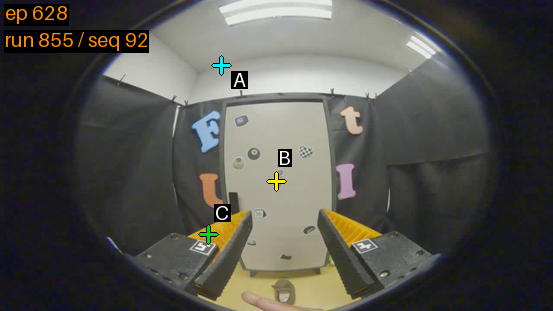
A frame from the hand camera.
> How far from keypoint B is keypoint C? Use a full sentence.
The vector from keypoint C to keypoint B has a length of 31.2 cm.
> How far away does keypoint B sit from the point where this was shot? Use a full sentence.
The camera's distance to keypoint B comes out to 39.0 cm.
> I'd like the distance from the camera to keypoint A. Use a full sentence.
The image puts keypoint A at a depth of 154.4 cm.
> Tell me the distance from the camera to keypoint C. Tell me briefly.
Keypoint C appears at a camera distance of 8.2 cm.
